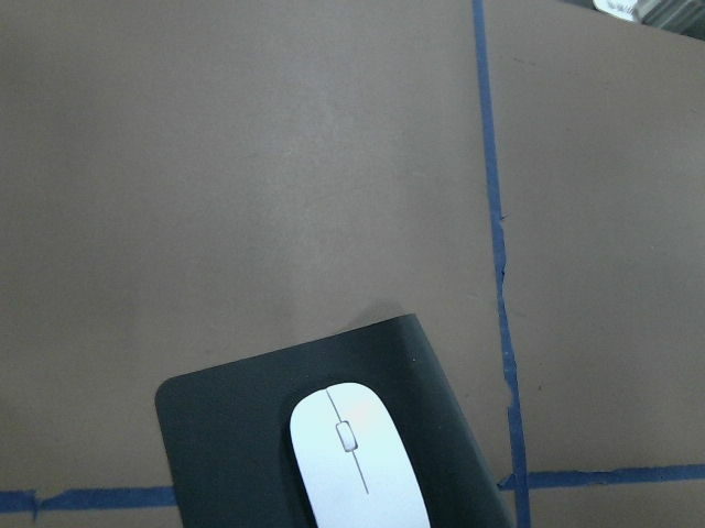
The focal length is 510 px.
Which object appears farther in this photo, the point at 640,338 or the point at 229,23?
the point at 640,338

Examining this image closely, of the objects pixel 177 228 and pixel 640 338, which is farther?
pixel 640 338

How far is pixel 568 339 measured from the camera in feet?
1.185

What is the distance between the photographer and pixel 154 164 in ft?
1.011

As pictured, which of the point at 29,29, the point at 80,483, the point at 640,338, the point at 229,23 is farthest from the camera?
the point at 640,338

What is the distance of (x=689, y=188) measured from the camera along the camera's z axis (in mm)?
444

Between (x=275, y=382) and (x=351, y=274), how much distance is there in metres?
0.082

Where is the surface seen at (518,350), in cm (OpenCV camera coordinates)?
(11.2, 5.6, 34.6)

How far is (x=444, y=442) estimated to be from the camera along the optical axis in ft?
0.952

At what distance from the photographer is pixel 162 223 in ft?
0.983

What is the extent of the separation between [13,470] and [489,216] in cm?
32.1

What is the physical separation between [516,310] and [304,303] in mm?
149

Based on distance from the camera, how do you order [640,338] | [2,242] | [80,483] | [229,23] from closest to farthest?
[80,483]
[2,242]
[229,23]
[640,338]

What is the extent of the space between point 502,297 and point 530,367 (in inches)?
1.99

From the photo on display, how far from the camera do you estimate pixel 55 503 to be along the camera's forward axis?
0.246 m

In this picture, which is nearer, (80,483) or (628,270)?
(80,483)

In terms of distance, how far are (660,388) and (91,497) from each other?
37.4cm

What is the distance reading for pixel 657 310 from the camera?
0.394 m

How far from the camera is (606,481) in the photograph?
0.338m

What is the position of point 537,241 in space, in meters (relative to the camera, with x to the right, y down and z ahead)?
(0.135, -0.019, 0.377)

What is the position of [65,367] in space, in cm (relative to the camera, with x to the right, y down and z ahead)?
(-14.8, 5.2, 26.3)

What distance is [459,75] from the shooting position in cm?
40.1

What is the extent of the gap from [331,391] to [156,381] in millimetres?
94
